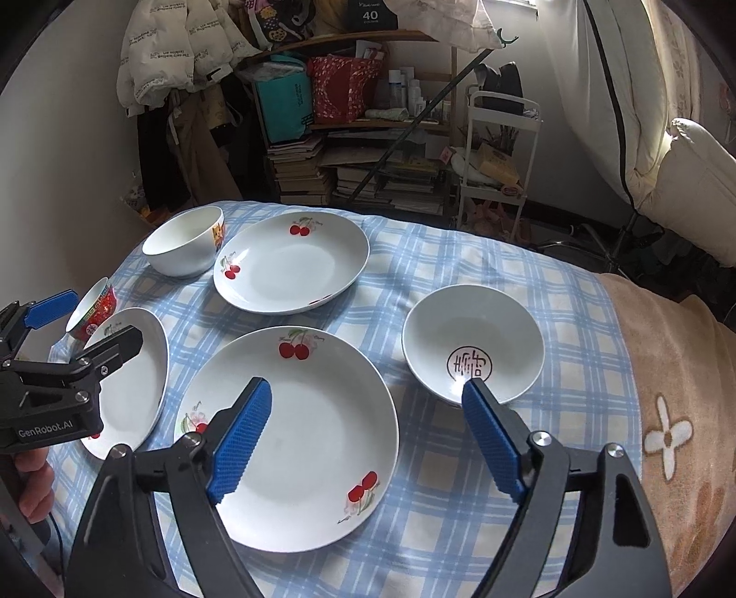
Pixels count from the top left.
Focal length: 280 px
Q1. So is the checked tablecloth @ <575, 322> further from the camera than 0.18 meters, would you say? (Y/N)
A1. Y

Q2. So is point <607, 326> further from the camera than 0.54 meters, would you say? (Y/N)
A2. N

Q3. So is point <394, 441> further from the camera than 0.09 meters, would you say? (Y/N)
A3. Y

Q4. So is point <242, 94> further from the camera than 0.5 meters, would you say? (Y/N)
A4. Y

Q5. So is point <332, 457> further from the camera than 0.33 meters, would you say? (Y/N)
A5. N

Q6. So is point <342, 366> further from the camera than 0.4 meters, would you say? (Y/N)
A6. N

